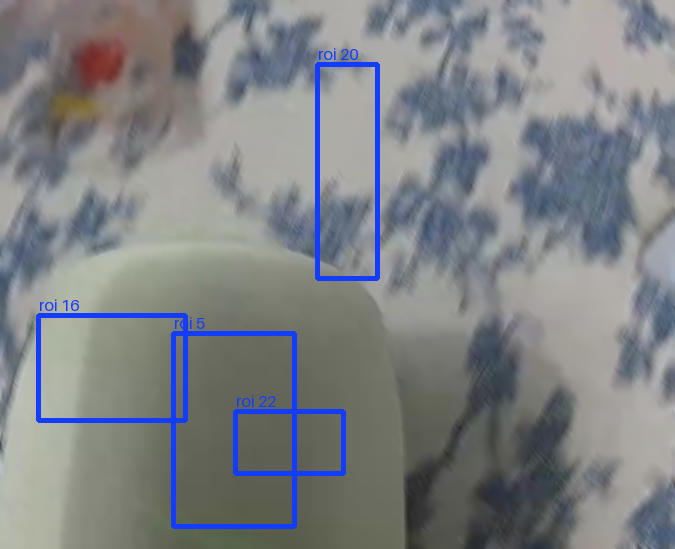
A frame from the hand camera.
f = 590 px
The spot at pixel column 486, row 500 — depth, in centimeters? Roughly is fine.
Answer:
15
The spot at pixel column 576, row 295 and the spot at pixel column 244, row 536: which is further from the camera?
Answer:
spot at pixel column 576, row 295
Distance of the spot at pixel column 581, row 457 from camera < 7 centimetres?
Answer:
no
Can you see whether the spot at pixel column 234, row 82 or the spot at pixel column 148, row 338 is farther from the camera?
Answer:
spot at pixel column 234, row 82
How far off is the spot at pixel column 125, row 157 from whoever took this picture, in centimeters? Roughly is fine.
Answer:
19
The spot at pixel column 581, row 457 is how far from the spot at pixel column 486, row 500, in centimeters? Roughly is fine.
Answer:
3
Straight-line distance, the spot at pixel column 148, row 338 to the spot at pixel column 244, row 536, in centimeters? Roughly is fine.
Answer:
3
